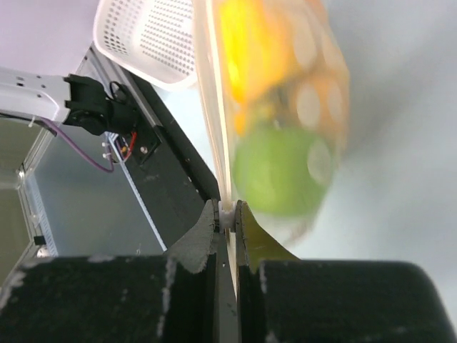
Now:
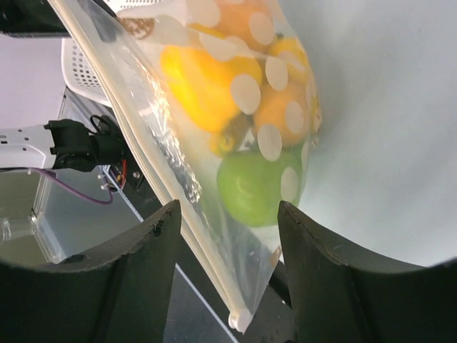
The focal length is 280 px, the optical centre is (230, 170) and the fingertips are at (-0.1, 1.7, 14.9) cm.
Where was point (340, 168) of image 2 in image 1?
[358, 184]
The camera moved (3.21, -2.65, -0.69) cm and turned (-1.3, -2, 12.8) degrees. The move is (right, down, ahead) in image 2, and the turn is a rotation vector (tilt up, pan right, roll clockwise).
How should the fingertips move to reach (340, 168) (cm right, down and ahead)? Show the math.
Same point in image 1: (358, 184)
Lens distortion: small
With the camera's turn undone = (358, 184) rotated by (1.3, 2, -12.8) degrees = (369, 148)
Parallax in x = 369 - 340 = 29 px
Pixels from centre = 369 - 230 = 139 px
Depth = (focal length * move right - pixels from centre * move ahead) / parallax = (280 * 3.21 - 139 * (-0.69)) / 29 = (898.8 - (-95.91)) / 29 = 994.71 / 29 = 34.3 cm
Right of the camera ~ 13.7 cm
Down from the camera ~ -0.1 cm
Offset = (right, down, depth) - fingertips = (13.7, -0.1, 34.3) - (-0.1, 1.7, 14.9) = (13.8, -1.8, 19.4) cm
Between the fingers? no
